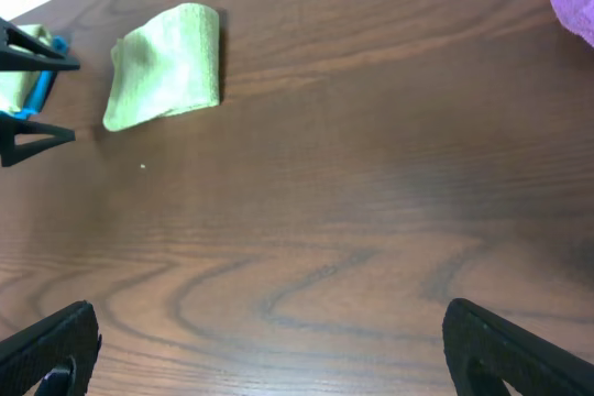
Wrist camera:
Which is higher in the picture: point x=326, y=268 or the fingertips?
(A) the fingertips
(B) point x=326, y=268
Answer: (B)
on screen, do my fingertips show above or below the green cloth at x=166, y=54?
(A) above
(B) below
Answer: (B)
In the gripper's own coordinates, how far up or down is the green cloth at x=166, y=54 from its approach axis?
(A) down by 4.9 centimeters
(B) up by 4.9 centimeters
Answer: (B)
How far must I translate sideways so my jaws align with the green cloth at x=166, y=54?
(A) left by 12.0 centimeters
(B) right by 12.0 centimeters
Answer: (A)
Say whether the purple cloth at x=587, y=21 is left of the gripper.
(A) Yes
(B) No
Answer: (B)
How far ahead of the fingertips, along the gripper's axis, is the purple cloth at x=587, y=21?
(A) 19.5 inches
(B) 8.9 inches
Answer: (B)
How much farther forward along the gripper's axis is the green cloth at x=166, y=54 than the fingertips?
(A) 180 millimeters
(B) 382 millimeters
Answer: (B)
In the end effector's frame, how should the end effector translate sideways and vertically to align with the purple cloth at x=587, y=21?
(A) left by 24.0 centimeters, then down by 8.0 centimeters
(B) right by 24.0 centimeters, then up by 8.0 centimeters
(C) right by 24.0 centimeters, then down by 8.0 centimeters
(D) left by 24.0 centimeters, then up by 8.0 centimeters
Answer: (B)
